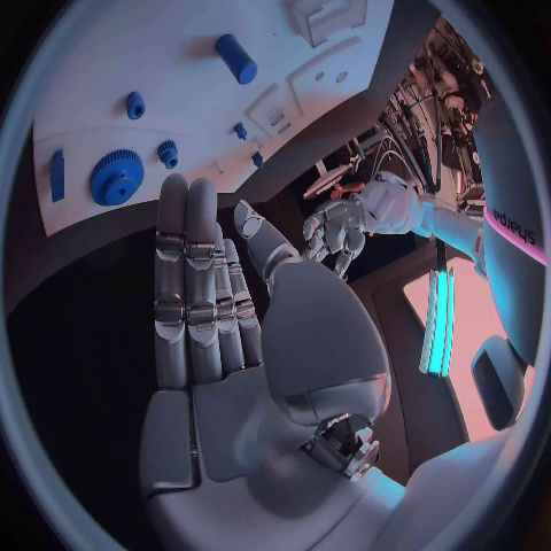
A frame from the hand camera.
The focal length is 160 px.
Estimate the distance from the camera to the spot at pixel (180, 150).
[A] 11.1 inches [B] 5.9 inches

B

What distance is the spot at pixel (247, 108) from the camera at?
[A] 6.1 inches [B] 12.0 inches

A

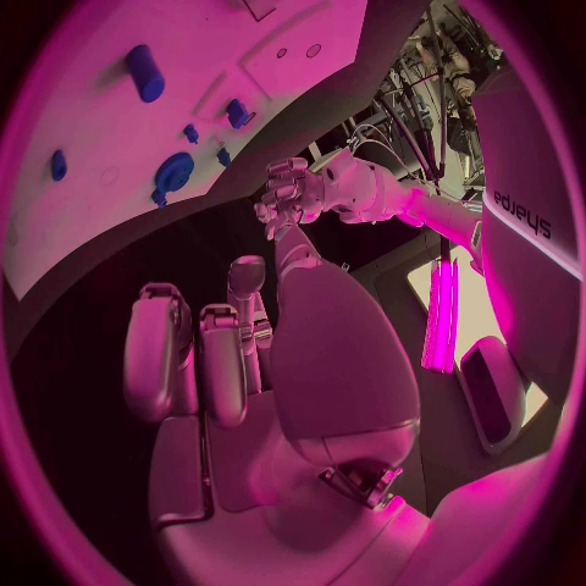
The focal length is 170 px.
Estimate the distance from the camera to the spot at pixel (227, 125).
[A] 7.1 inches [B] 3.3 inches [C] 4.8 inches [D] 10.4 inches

A

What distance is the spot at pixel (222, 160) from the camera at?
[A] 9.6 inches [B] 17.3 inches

A

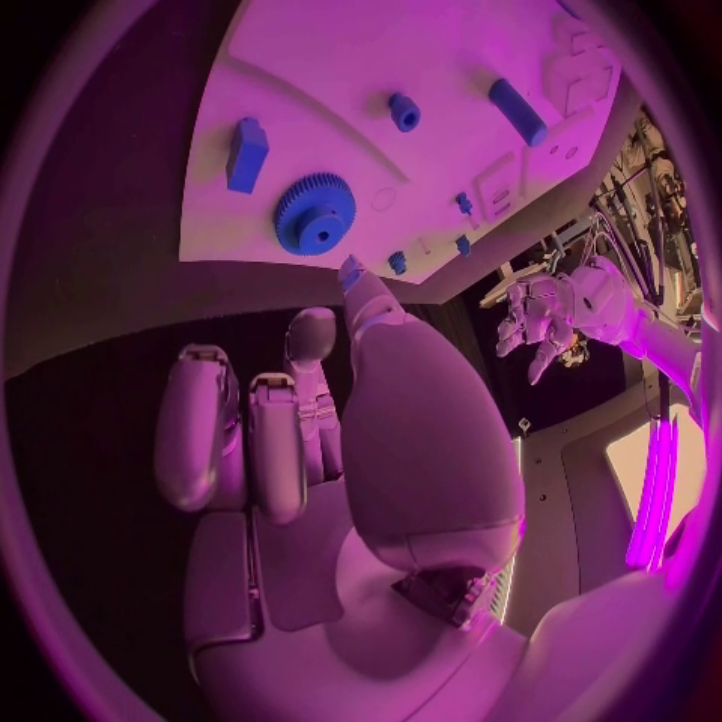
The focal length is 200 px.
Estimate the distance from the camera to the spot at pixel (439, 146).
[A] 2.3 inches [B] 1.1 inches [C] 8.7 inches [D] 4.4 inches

D

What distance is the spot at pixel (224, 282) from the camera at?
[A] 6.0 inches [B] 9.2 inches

A

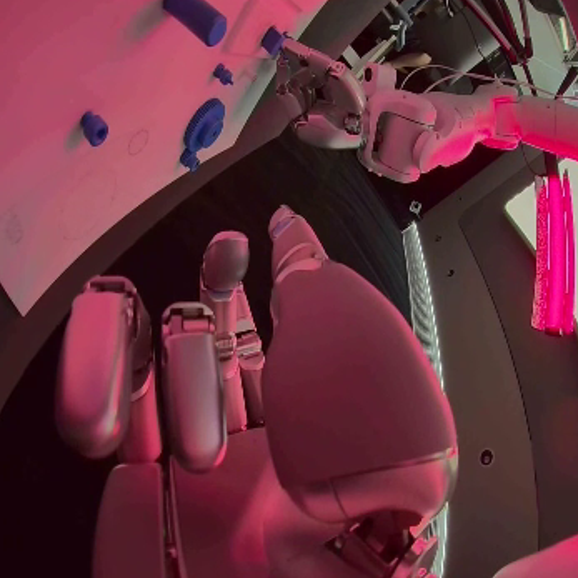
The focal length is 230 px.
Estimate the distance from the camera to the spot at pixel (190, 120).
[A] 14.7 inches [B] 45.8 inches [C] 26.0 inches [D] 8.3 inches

D

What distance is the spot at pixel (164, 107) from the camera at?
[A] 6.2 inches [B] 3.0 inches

A

